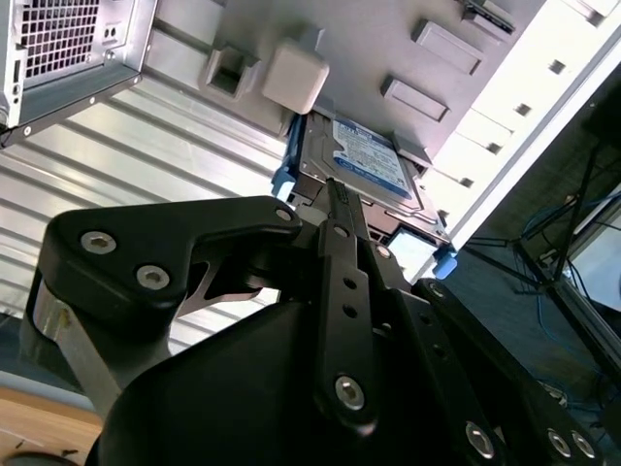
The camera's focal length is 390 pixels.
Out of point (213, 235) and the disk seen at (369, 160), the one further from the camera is the disk seen at (369, 160).
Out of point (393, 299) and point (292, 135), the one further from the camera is point (292, 135).
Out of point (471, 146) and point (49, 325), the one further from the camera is point (471, 146).
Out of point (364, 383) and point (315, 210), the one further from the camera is point (315, 210).
